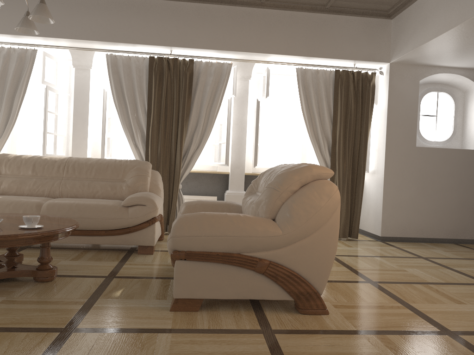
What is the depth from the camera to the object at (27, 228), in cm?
269.4
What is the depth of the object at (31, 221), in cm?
268.9
